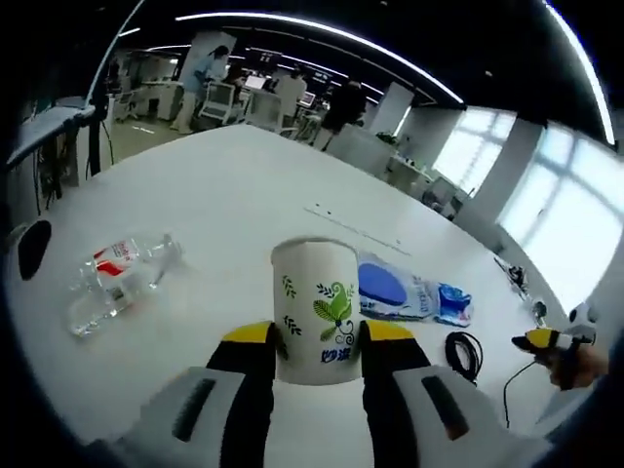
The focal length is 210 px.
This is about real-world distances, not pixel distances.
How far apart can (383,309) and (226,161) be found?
489 millimetres

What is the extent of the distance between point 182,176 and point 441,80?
190.27 inches

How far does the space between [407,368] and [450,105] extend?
5.98 m

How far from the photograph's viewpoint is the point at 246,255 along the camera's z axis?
269mm

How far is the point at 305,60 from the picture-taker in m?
4.27

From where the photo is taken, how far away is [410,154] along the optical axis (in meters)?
5.00

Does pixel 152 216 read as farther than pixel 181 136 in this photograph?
No

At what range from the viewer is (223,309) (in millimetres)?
195

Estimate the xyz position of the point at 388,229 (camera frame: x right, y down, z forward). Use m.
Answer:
(0.189, -0.007, 0.537)

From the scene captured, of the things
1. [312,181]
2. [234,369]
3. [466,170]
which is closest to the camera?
[234,369]

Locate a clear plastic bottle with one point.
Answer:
(119, 280)

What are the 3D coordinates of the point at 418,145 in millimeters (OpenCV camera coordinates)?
(2692, -2329, 4729)

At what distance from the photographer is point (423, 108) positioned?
196.06 inches

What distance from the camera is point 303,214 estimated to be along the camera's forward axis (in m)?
0.42

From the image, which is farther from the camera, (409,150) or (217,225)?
(409,150)

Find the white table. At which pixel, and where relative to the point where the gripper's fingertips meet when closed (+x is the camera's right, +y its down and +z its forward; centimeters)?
(224, 195), offset (-17.5, -12.0, 23.2)

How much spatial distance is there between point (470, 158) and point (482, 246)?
2.75 meters

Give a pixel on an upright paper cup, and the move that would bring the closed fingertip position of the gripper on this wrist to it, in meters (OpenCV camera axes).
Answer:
(314,310), offset (0.000, -0.010, -0.024)

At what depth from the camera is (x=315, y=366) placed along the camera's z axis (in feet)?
0.30

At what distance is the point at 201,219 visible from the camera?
11.14 inches
